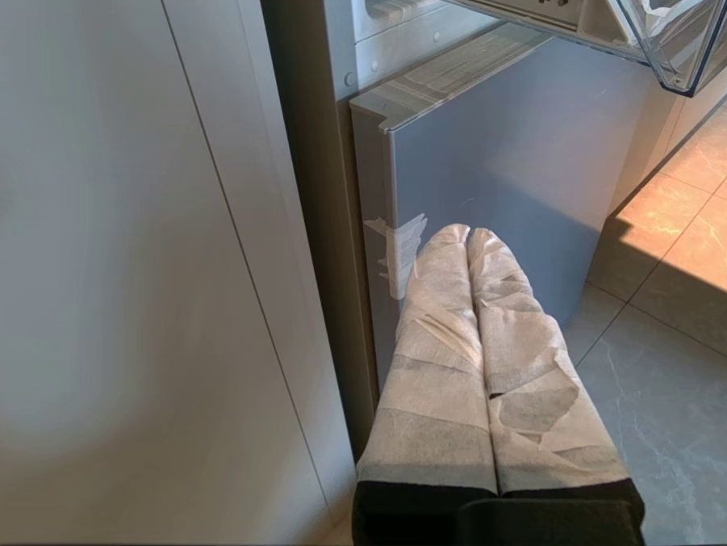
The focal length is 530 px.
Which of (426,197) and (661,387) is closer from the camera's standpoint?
(426,197)

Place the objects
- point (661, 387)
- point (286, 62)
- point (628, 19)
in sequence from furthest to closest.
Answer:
point (661, 387)
point (286, 62)
point (628, 19)

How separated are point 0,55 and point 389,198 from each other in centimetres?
25.5

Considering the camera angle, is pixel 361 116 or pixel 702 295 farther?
pixel 702 295

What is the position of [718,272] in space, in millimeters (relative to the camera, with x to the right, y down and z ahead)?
(926, -2, 1285)

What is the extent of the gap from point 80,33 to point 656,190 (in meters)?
1.618

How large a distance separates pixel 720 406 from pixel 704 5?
1029 millimetres

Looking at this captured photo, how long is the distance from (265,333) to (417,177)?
0.215 m

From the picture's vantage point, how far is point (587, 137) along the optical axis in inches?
27.52

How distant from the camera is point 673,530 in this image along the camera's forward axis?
88.3 cm

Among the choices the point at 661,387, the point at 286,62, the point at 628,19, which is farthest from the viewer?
the point at 661,387

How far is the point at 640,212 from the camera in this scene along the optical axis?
1.464 meters

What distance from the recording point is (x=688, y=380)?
3.542 feet

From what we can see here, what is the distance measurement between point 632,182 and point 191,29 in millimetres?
1285

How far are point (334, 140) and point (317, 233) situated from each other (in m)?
0.114

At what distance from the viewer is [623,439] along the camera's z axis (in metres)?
1.008

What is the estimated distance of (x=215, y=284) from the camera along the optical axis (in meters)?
0.446

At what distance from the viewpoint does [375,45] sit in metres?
0.425

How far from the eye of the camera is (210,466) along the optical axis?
1.880 feet

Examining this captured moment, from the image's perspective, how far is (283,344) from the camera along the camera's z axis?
1.835ft

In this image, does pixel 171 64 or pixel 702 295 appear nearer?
pixel 171 64

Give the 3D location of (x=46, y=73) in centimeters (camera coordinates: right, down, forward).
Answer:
(-15.9, -10.1, 28.6)

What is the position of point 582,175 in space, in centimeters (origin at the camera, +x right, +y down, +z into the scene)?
(32.5, -14.5, 75.5)
